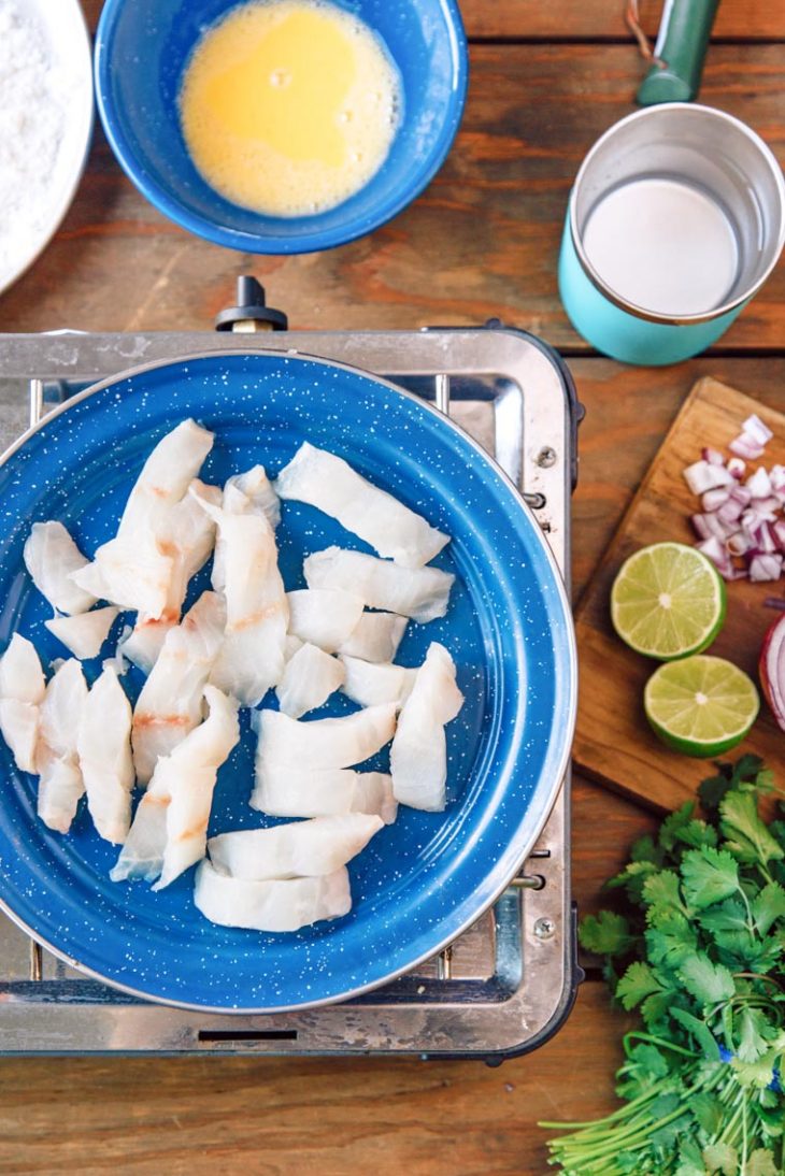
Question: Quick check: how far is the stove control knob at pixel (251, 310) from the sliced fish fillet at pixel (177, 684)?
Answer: ~171 mm.

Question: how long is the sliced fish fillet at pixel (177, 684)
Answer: ~89 mm.

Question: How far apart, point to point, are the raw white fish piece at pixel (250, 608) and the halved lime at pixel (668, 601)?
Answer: ~214 mm.

